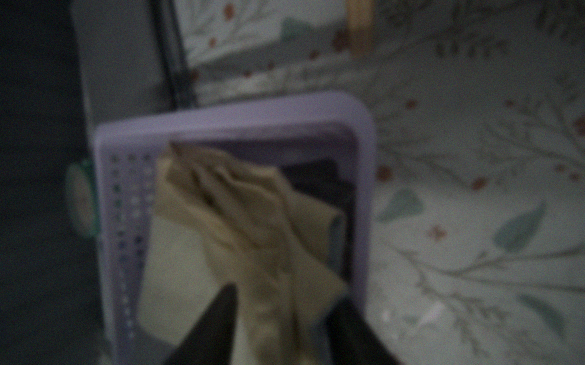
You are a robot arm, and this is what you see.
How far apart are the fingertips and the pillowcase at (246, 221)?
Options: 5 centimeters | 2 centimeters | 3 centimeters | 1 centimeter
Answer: 5 centimeters
